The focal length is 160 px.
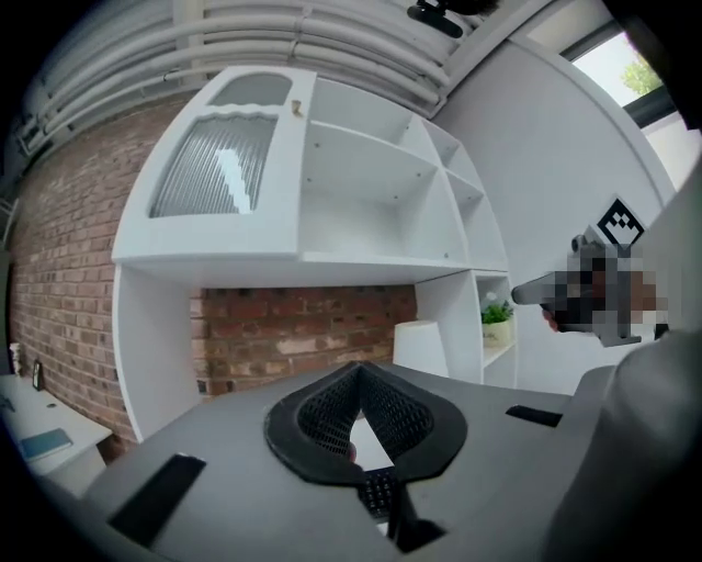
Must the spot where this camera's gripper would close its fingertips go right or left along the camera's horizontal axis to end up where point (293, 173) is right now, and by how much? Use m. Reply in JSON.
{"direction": "left", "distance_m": 0.103}

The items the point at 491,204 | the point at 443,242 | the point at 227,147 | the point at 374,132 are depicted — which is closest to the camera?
the point at 227,147

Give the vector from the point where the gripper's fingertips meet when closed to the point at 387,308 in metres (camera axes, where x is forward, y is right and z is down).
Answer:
(0.496, 0.111, 0.054)

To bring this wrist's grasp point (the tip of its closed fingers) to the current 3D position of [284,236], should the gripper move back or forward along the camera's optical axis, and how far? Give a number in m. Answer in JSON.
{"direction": "forward", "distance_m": 0.091}

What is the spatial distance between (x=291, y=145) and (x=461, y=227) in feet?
1.427

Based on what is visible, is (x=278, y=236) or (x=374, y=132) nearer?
(x=278, y=236)

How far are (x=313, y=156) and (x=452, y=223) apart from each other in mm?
409

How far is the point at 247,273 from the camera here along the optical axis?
265 millimetres

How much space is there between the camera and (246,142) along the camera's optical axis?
0.673ft

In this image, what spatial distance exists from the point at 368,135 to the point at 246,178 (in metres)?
0.307

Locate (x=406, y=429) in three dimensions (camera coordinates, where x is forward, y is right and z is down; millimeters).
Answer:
(61, 24, 71)

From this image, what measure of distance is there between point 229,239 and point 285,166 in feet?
0.465

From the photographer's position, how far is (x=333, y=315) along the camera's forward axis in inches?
20.79

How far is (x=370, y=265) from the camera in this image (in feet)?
0.887

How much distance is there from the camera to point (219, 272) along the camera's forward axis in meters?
0.238

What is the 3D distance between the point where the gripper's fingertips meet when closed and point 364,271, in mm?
223

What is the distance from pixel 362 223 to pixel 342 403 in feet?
1.788

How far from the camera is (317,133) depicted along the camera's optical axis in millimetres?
301

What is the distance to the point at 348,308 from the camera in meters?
0.550

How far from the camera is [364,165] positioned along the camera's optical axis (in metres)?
0.414

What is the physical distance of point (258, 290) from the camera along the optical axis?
456 mm

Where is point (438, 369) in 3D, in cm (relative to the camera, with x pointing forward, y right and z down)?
(34.3, 19.5, 21.2)

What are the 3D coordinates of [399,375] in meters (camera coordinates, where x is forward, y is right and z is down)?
(0.085, 0.025, 0.054)

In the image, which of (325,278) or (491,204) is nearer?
(325,278)

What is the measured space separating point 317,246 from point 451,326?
45.5 centimetres

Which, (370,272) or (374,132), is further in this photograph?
(374,132)

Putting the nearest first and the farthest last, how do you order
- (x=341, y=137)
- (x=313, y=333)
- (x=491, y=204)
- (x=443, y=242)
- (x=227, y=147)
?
1. (x=227, y=147)
2. (x=341, y=137)
3. (x=443, y=242)
4. (x=313, y=333)
5. (x=491, y=204)
